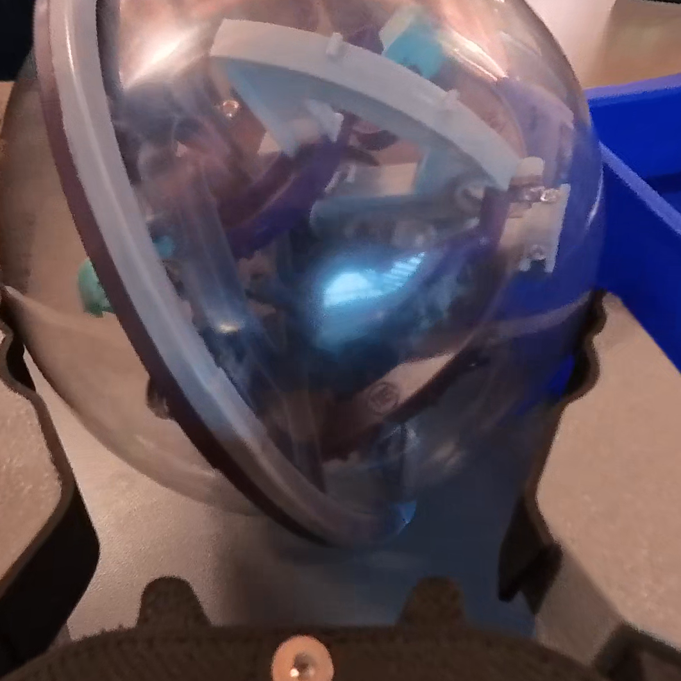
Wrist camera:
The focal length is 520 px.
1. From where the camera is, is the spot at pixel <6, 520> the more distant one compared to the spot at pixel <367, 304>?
no
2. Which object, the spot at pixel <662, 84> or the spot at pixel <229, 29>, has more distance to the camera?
the spot at pixel <662, 84>
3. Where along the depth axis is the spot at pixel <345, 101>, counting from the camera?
8.4 cm
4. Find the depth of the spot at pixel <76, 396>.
10.0 cm
